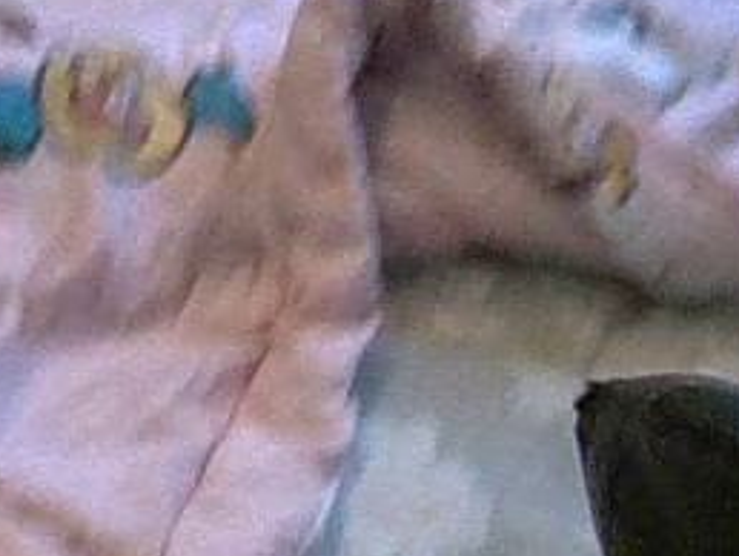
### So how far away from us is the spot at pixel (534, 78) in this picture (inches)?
20.8

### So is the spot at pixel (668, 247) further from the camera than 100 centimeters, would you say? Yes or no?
no

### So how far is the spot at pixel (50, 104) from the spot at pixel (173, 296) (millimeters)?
99

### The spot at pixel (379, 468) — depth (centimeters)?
47.0

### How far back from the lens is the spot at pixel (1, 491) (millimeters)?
385

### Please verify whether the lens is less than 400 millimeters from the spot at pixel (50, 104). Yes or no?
no

